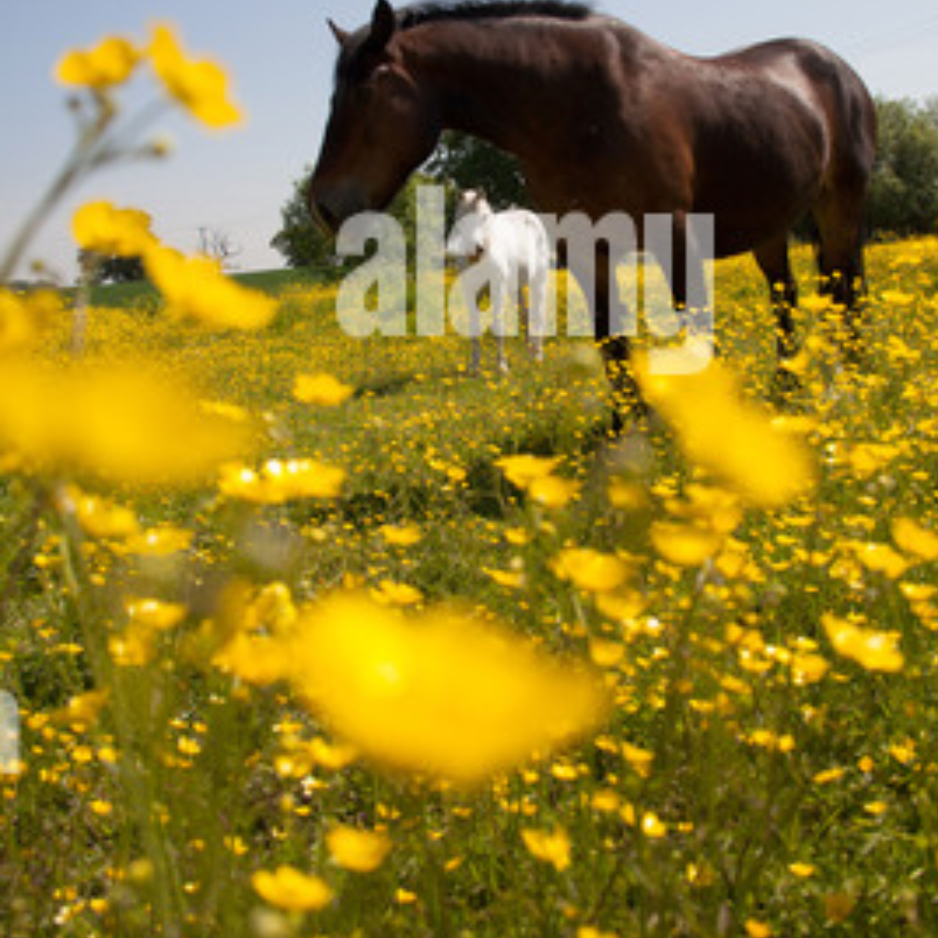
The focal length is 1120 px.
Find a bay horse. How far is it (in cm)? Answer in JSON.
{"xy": [610, 138], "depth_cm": 378.9}
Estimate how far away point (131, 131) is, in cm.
132.0
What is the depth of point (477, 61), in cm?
376.4
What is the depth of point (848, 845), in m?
1.843
